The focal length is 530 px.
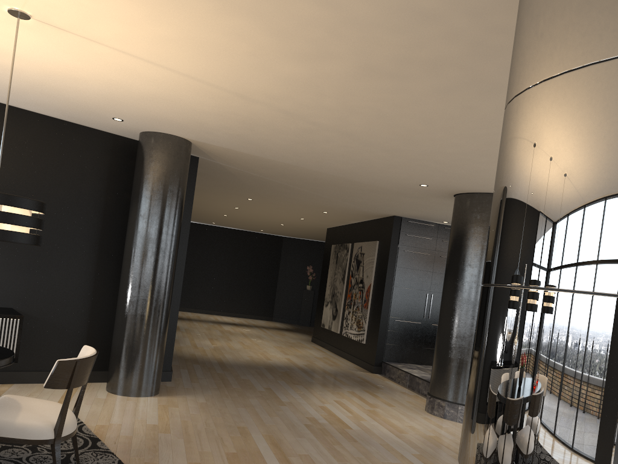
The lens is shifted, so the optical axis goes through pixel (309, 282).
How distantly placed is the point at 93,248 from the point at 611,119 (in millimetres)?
5413

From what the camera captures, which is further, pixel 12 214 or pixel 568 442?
pixel 12 214

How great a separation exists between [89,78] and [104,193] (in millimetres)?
1893

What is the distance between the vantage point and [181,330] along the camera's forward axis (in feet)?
38.2

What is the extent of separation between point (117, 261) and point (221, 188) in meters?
3.16

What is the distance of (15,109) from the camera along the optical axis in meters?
5.21

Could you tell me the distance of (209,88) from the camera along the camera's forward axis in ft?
12.9

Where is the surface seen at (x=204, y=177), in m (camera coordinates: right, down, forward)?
(-1.53, -1.56, 7.84)

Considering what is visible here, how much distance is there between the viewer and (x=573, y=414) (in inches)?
52.2

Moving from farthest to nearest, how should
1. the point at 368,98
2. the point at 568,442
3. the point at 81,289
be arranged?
the point at 81,289 → the point at 368,98 → the point at 568,442

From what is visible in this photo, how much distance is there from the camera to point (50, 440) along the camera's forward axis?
3.08 m

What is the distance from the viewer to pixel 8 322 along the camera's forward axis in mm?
4796

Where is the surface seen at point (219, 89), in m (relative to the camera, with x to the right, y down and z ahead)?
(-0.66, -1.43, 3.93)

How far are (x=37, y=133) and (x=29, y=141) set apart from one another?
0.37ft

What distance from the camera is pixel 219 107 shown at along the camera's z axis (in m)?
4.38

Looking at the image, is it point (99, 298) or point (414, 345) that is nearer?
point (99, 298)

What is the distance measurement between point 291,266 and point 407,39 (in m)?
14.3

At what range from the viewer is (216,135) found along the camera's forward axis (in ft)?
17.4

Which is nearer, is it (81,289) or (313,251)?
(81,289)

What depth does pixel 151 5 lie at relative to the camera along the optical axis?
277cm

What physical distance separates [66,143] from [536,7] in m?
5.09

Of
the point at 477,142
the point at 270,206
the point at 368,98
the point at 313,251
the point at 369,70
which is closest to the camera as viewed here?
the point at 369,70

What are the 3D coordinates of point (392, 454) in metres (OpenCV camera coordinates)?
(0.74, 1.52, 4.73)
